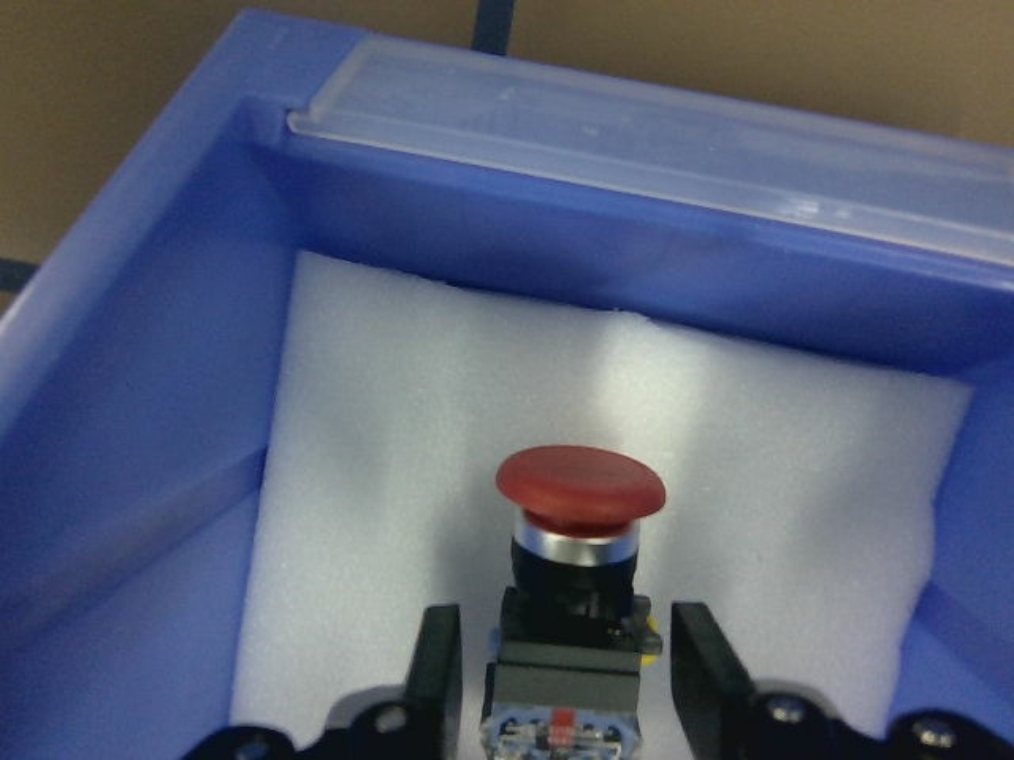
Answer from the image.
<question>Work out how far the red-capped button @ x=582, y=491 is from the bin @ x=800, y=230. I need it in metres. Use a full sentence.</question>
<answer>The red-capped button @ x=582, y=491 and the bin @ x=800, y=230 are 0.070m apart.</answer>
<question>Distance of the red-capped button from the lens, in metres? Use a full sentence.</question>
<answer>Along the camera's viewing axis, the red-capped button is 0.159m out.</answer>
<question>Do you know how wide the red-capped button is, in metres? Use a full sentence.</question>
<answer>The breadth of the red-capped button is about 0.038m.</answer>
